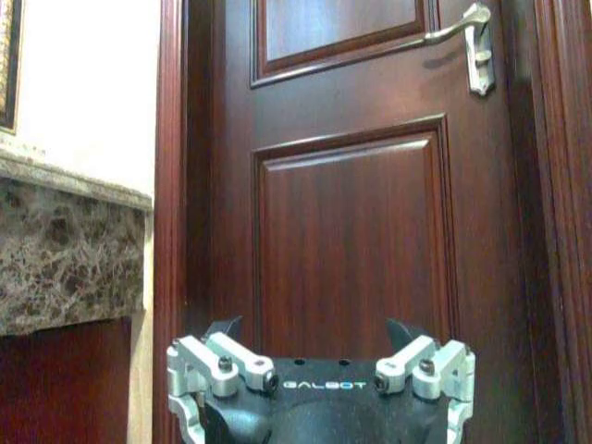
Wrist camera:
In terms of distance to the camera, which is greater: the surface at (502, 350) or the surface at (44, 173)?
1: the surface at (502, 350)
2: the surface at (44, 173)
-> 1: the surface at (502, 350)
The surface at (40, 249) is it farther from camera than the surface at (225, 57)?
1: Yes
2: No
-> 2: No
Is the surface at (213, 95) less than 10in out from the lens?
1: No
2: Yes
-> 1: No
